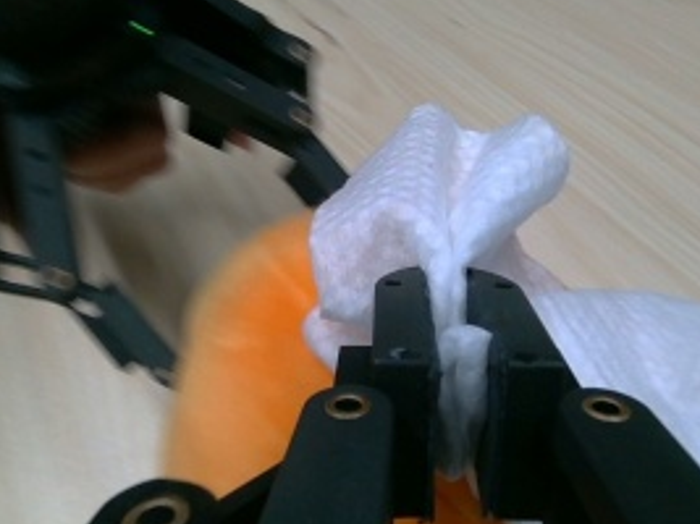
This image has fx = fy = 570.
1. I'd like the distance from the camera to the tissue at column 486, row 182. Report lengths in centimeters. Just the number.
11.8
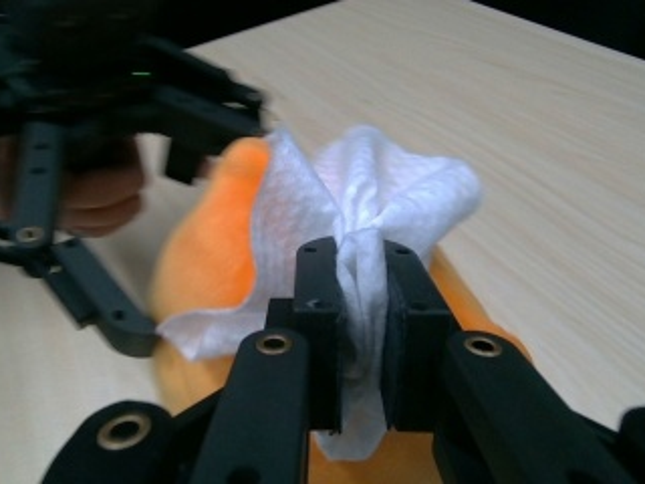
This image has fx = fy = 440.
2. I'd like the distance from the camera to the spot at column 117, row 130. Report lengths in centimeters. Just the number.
18.0
